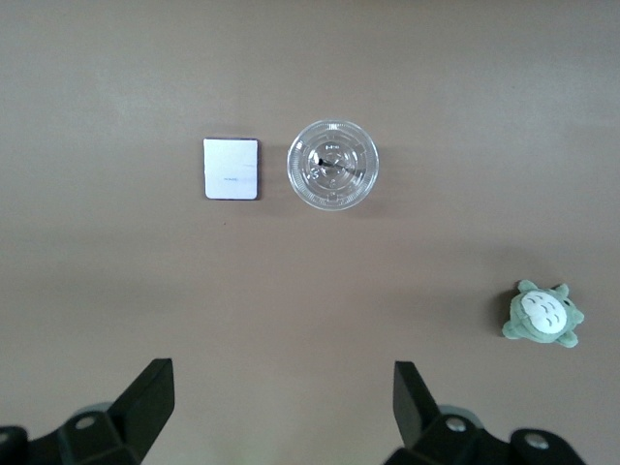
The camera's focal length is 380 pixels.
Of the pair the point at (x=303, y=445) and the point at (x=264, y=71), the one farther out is the point at (x=303, y=445).
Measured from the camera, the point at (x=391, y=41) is 51.2 cm away.
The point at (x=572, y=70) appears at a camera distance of 51.7 cm.
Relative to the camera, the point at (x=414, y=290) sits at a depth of 58.2 cm.
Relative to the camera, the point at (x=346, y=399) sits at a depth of 62.2 cm.
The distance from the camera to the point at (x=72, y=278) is 58.6 cm.
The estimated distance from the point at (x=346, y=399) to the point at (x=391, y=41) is 55.5 cm.
